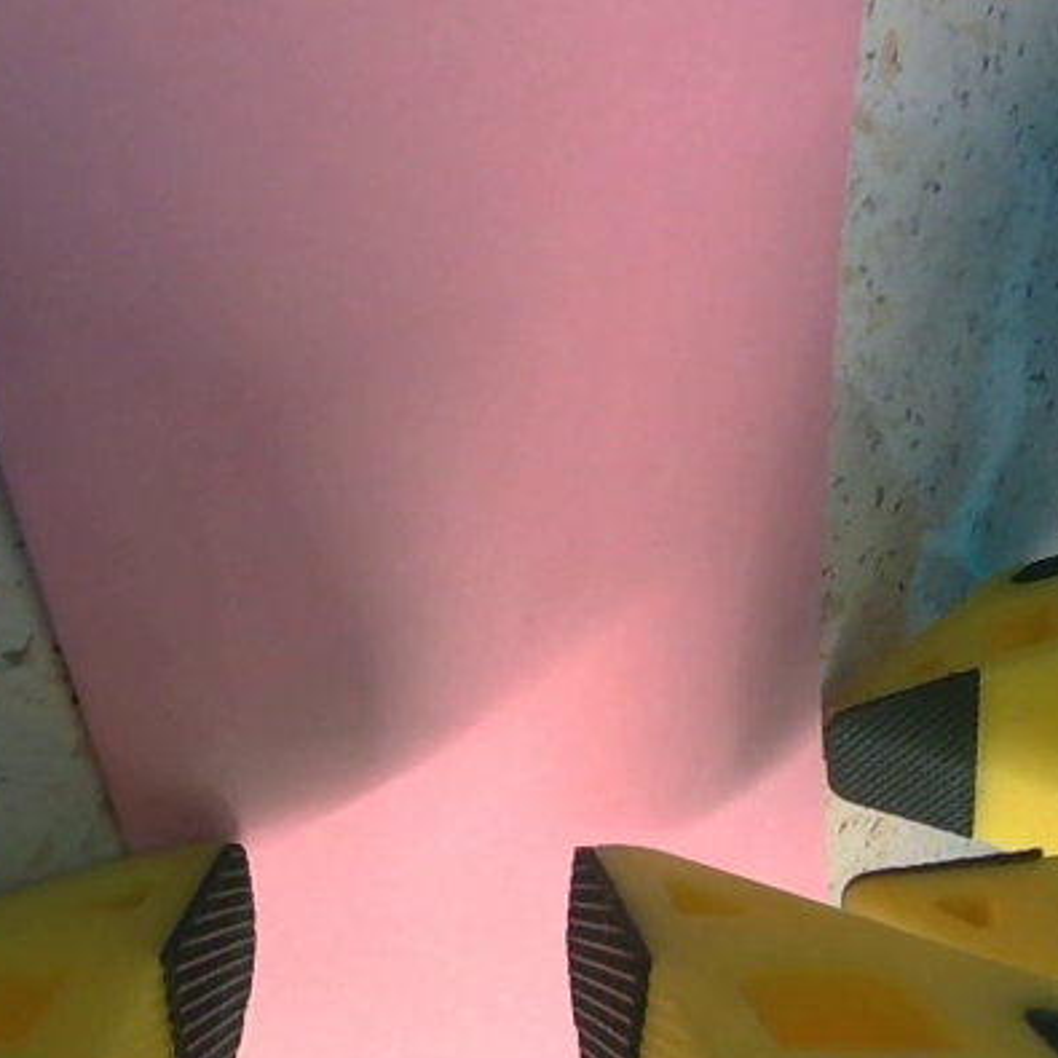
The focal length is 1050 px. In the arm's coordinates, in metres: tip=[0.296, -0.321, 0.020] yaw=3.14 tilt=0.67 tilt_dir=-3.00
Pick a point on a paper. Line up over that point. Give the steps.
Paper: at (395, 349)
Spot straight below the gripper: (343, 836)
Error right in the image ≈ 0.006 m
Error up in the image ≈ 0.047 m
Image right, in the arm's axes = (cos(yaw), sin(yaw)) = (cos(3.14), sin(3.14)) = (-1.000, 0.002)
Image up, in the arm's axes = (-sin(yaw), cos(yaw)) = (-0.002, -1.000)
Move = error right × image right + error up × image up = 0.006 × (-1.000, 0.002) + 0.047 × (-0.002, -1.000) = (-0.006, -0.047) m
New position = tip + move = (0.296, -0.321) + (-0.006, -0.047) = (0.290, -0.368) m
Distance to move = √((-0.006)² + (-0.047)²) = 0.047 m
Lined up before moving (within 0.02 m)? 0.047 ≥ 0.02, so no
